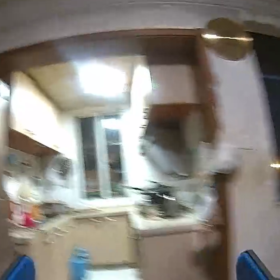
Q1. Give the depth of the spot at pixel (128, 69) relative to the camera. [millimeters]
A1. 2676

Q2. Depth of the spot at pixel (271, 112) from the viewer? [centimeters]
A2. 161.4

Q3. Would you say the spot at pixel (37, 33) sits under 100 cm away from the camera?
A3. no

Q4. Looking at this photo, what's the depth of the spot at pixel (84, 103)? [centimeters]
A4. 358.1

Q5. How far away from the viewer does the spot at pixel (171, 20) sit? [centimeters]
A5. 163.2

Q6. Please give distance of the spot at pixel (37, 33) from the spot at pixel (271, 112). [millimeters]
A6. 1779

